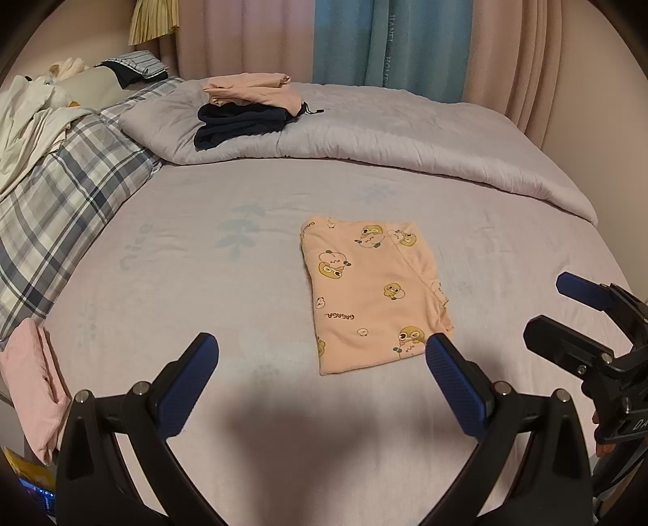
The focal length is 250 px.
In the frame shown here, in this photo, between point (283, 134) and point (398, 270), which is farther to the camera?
point (283, 134)

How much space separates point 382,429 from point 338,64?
1.366m

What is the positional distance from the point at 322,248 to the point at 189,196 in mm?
368

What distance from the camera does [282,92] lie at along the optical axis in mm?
538

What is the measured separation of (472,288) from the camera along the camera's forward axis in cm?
34.1

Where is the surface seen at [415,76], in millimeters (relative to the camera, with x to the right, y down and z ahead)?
(473, -965, 957)

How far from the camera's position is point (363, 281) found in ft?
1.055

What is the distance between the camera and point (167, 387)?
6.5 centimetres

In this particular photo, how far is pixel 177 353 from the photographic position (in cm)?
26.5

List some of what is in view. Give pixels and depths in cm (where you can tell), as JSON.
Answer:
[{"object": "plaid pillow", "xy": [52, 202]}, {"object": "pink cloth", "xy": [32, 380]}, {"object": "lilac bed sheet", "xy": [202, 283], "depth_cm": 34.1}, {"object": "rolled grey duvet", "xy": [405, 150], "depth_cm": 54.3}]

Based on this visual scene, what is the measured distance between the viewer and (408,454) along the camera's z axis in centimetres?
19.3

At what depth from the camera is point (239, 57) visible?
900mm

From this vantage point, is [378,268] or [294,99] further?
[294,99]

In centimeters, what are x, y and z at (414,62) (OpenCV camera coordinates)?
(45.7, -101.5, 88.7)

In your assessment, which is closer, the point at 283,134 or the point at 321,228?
the point at 321,228

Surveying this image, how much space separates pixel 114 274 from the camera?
34.0 cm

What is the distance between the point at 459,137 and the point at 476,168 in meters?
0.212

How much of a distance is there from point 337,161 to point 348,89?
2.048 ft
